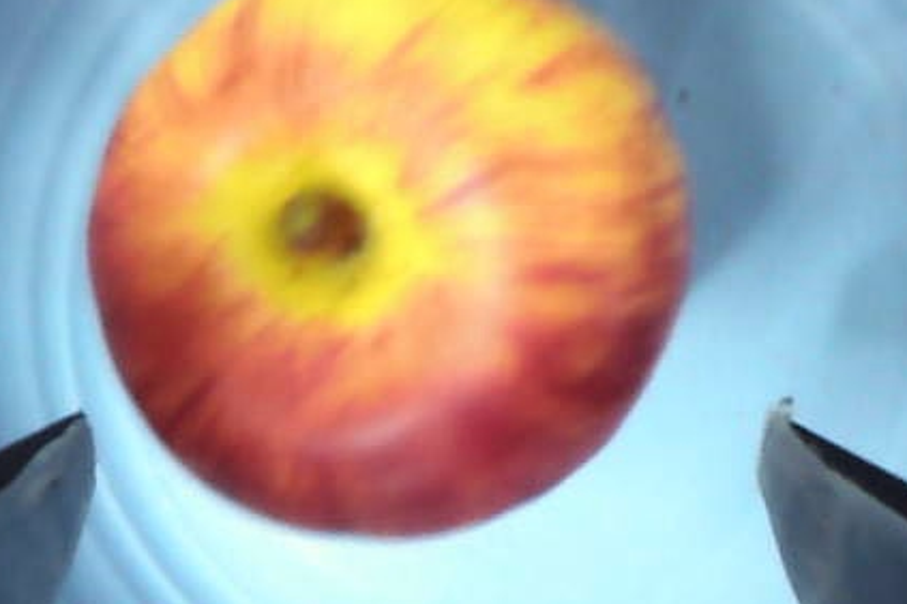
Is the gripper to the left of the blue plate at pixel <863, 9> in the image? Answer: yes
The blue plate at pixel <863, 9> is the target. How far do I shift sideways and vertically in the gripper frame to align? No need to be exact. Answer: right: 6 centimeters, up: 5 centimeters
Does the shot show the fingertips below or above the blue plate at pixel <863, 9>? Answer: below
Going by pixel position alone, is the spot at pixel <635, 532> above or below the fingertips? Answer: below
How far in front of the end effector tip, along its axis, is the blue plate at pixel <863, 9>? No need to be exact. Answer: approx. 3 centimeters
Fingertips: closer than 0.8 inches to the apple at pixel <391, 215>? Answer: no
